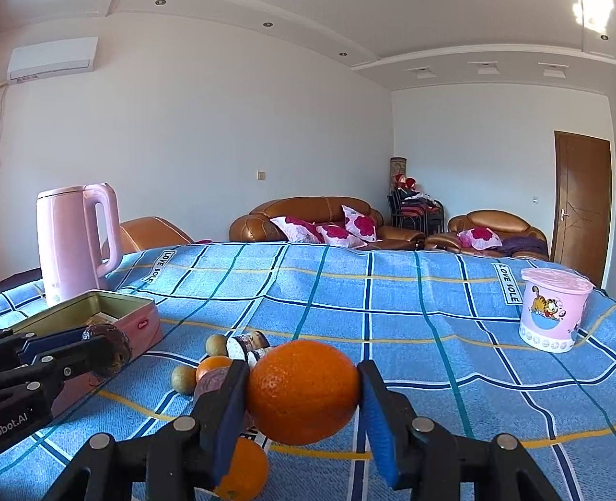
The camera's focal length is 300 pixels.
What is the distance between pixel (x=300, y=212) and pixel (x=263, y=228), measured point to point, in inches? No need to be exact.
21

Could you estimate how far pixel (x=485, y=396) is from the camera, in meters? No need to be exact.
0.18

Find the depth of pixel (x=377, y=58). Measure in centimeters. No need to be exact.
337

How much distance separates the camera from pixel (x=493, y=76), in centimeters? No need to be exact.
298

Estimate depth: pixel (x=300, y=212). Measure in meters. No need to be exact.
2.97

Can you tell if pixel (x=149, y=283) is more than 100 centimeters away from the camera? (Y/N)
N

